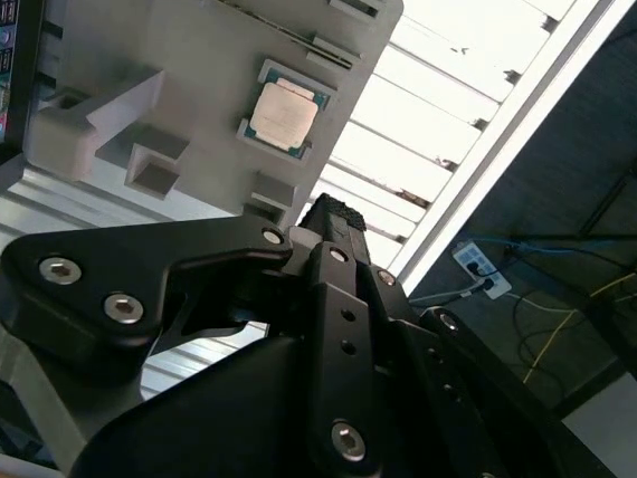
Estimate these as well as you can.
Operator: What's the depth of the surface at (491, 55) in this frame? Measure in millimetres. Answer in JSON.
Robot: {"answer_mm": 328}
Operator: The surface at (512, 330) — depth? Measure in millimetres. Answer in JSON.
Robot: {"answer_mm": 1523}
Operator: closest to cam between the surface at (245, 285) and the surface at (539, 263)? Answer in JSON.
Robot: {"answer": "surface at (245, 285)"}
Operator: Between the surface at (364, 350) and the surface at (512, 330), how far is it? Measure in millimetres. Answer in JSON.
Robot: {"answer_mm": 1604}
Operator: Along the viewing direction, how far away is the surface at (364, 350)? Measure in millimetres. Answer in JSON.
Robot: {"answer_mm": 87}
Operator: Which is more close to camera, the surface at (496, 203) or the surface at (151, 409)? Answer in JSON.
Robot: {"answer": "surface at (151, 409)"}
